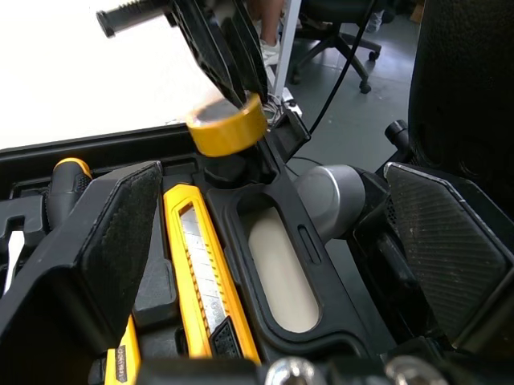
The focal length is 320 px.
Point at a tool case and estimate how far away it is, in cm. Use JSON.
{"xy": [263, 188], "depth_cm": 22.4}
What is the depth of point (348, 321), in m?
0.164
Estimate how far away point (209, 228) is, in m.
0.206
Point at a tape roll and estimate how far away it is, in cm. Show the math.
Position in the image: (223, 130)
Edges: (193, 138), (264, 114)
Apparent size = sqrt((264 - 193)**2 + (138 - 114)**2) = 75 px
Real size ~ 4.7 cm
Depth = focal length * real size / apparent size = 320 * 4.7 / 75 = 20.1 cm
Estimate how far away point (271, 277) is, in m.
0.188
